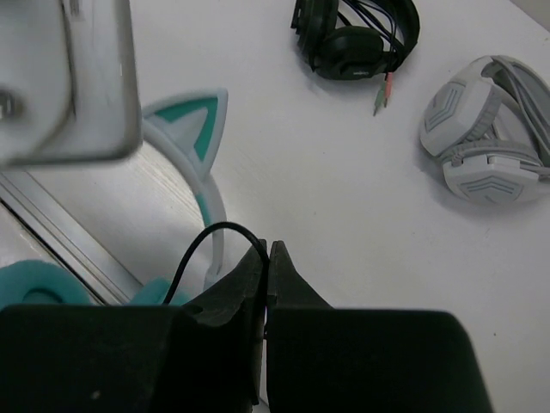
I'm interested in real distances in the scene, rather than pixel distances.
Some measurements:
Straight-line distance, pixel (446, 296) to pixel (331, 138)?
24 cm
Straight-line distance, pixel (165, 58) to pixel (509, 99)?
45 cm
Straight-line distance, pixel (161, 178) to pixel (473, 364)?
41 cm
